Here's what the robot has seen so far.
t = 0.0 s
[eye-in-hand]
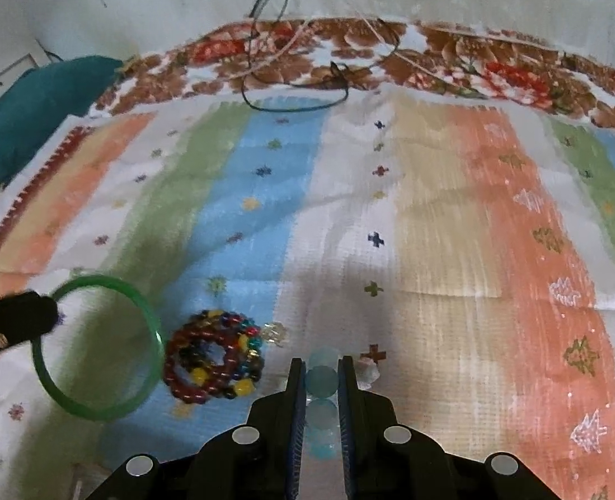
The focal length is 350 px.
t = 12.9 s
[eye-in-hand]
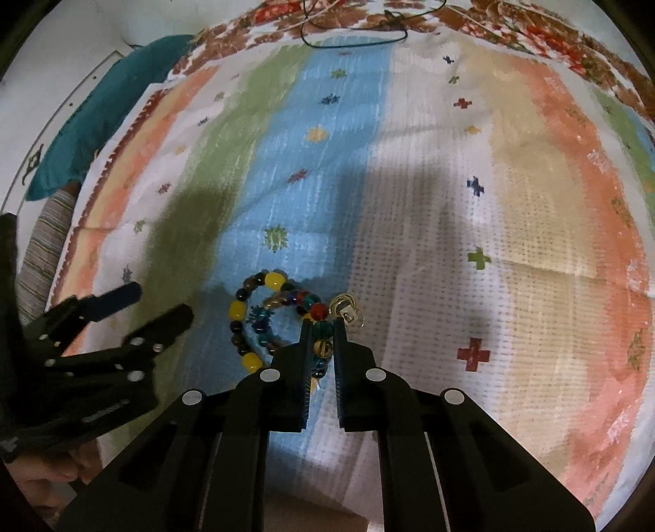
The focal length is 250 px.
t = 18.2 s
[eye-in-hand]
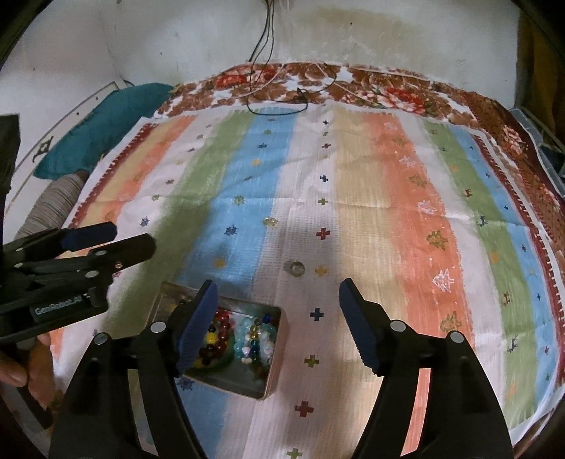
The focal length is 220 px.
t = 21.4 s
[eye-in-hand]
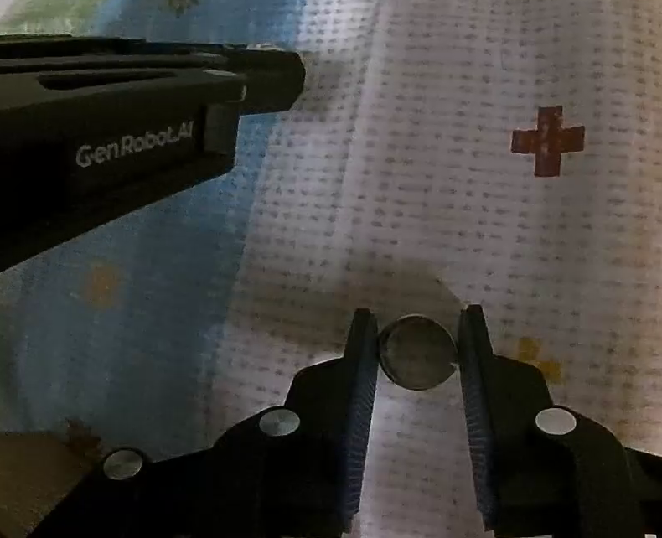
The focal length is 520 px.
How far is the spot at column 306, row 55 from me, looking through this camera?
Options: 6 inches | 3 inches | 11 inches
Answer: 6 inches
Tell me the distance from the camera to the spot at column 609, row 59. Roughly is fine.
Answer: 5 inches
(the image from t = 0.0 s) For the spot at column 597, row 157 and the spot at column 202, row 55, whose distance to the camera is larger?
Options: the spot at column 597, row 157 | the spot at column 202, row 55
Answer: the spot at column 202, row 55
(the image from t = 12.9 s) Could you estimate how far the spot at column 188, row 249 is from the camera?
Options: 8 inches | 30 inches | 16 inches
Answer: 8 inches
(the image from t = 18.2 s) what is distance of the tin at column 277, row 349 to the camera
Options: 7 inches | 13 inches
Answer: 7 inches
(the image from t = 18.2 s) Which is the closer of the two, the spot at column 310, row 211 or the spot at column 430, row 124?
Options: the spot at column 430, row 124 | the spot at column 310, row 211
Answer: the spot at column 310, row 211
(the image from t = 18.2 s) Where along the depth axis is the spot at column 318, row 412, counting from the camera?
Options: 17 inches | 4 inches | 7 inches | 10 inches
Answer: 7 inches
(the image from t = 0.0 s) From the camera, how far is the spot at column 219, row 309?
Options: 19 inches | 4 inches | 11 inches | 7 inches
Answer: 11 inches
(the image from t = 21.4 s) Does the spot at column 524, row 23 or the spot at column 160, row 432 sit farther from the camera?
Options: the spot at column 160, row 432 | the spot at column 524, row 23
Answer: the spot at column 160, row 432
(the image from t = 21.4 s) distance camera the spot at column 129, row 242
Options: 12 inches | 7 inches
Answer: 7 inches
